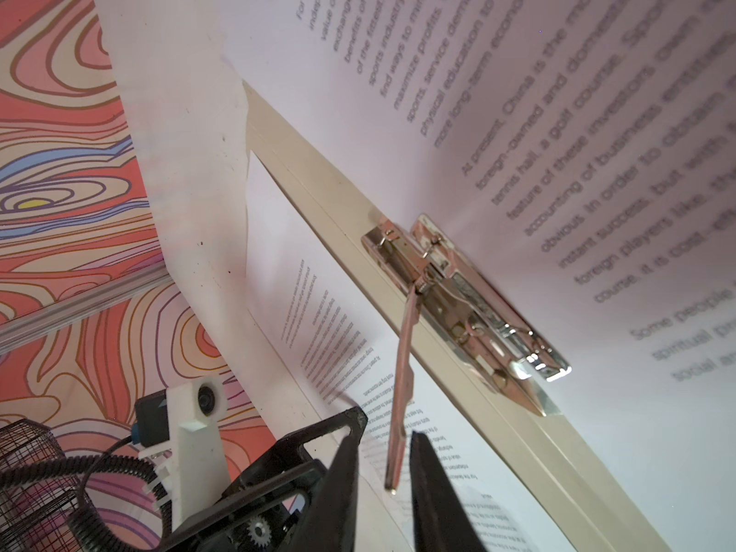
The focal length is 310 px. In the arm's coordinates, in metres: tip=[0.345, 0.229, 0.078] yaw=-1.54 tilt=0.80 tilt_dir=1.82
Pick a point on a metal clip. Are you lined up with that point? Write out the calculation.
Metal clip: pixel (472, 296)
Where the gripper would land, going straight down: (477, 344)
Offset right in the picture ≈ -0.007 m
Offset up in the picture ≈ 0.019 m
Picture right, in the arm's axes = (cos(yaw), sin(yaw)) = (cos(-1.54), sin(-1.54)) = (0.031, -1.000)
Picture up, in the arm's axes = (-sin(yaw), cos(yaw)) = (1.000, 0.031)
Move = offset right × picture right + offset up × picture up = -0.007 × (0.031, -1.000) + 0.019 × (1.000, 0.031) = (0.019, 0.008) m
Target = tip + move = (0.345, 0.229) + (0.019, 0.008) = (0.364, 0.237) m
Length of the move = √(0.019² + 0.008²) = 0.021 m
Lined up (within 0.02 m)? 0.021 ≥ 0.02, so no
